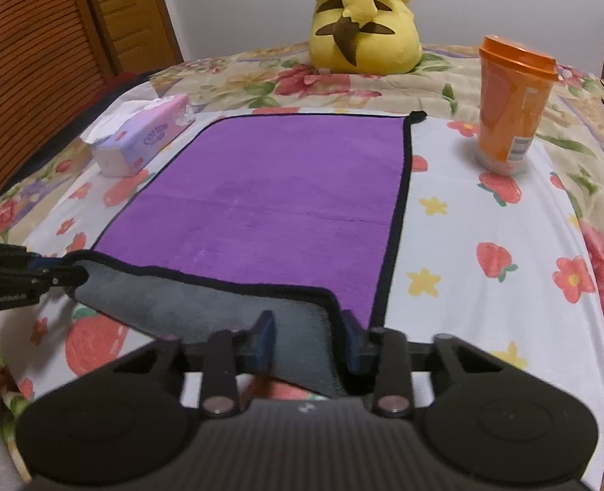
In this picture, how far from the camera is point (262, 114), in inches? 15.9 inches
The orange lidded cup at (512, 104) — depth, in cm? 19.2 centimetres
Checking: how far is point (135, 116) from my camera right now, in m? 0.362 metres
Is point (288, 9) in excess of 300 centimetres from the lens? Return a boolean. False
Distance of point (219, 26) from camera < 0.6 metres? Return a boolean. False
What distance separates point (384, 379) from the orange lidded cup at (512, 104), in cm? 26.1 centimetres
